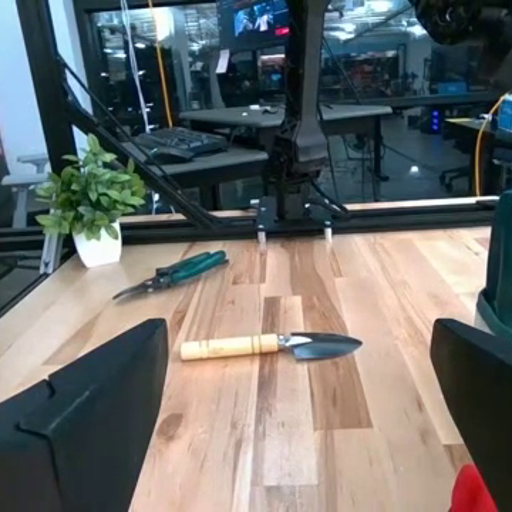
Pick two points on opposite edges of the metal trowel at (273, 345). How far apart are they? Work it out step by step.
True span ≈ 16.8 cm
Edges: (181, 347), (358, 345)
Apparent span = √((358 - 181)² + (347 - 345)²) = 177 px
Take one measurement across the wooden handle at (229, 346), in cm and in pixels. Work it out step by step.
True span ≈ 9.2 cm
Edges: (180, 351), (278, 342)
Apparent span = √((278 - 180)² + (351 - 342)²) = 98 px
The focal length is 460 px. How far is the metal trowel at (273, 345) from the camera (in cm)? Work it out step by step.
Depth = focal length × true span / apparent span = 460 × 16.8 / 177 = 43.7 cm
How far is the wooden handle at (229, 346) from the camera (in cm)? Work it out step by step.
Depth = focal length × true span / apparent span = 460 × 9.2 / 98 = 43.2 cm
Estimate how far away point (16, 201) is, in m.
2.007
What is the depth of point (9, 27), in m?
3.151
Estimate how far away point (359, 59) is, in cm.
402.2
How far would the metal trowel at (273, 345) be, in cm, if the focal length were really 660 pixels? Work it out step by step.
Depth = focal length × true span / apparent span = 660 × 16.8 / 177 = 62.6 cm
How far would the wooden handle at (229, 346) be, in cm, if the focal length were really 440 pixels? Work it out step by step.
Depth = focal length × true span / apparent span = 440 × 9.2 / 98 = 41.3 cm
